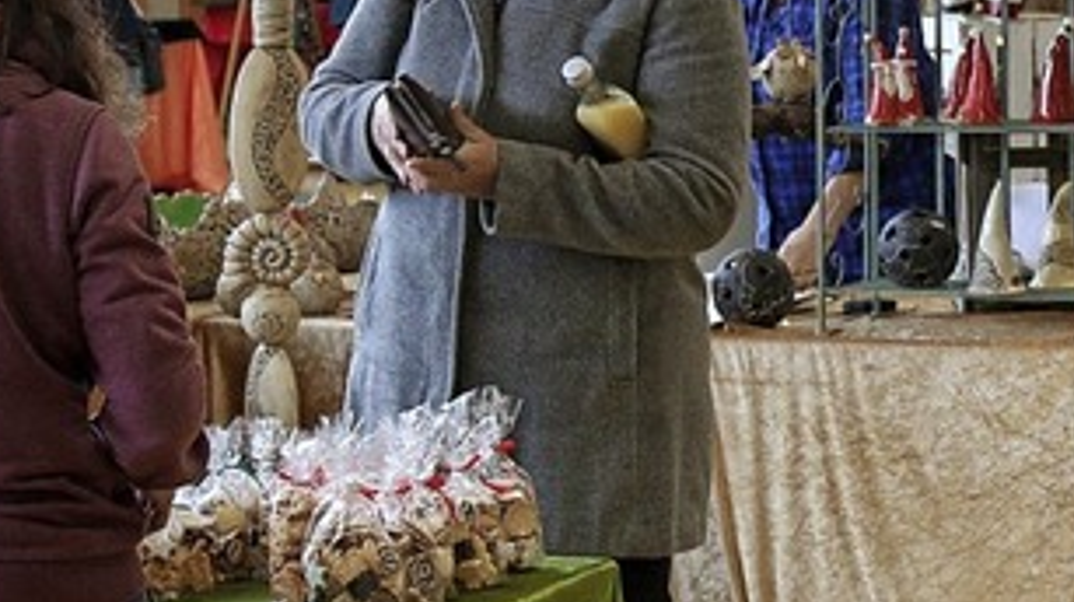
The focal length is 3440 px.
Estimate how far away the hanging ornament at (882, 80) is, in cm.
478.1
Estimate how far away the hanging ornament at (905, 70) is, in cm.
478.9
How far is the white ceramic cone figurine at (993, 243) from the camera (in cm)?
486.7
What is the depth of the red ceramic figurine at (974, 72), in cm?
474.2
